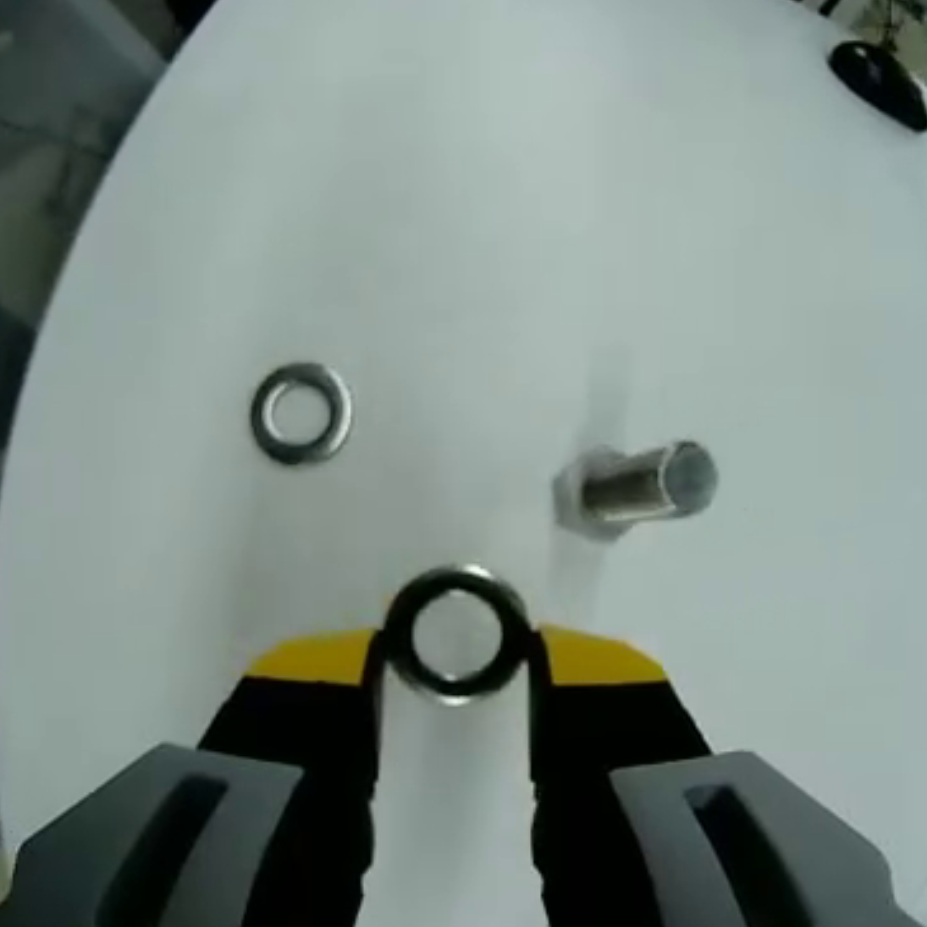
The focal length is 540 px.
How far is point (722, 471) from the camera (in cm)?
18.7
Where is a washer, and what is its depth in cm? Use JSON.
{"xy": [303, 374], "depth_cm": 18.4}
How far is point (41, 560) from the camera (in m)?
0.162
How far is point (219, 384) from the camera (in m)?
0.183
